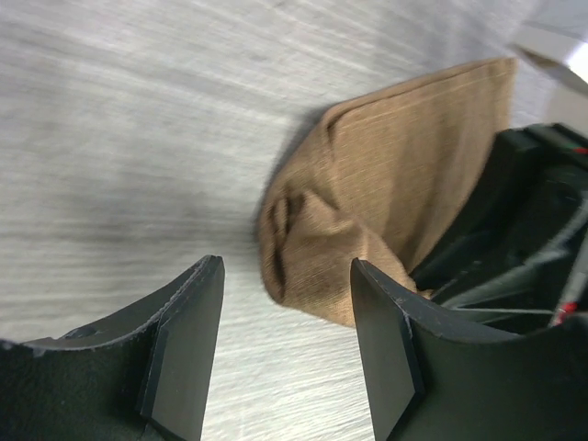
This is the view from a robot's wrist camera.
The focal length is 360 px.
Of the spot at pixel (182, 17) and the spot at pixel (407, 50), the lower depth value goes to the spot at pixel (182, 17).
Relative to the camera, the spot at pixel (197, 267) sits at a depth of 12.9 centimeters.
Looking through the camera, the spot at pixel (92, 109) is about 13.0 centimeters away.
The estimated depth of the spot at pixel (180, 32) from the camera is 14.2 centimeters.
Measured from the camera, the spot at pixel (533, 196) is 16.3 centimeters away.
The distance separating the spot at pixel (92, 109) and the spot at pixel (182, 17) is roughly 5.1 centimeters.
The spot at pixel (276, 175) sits 17.8 centimeters from the camera.
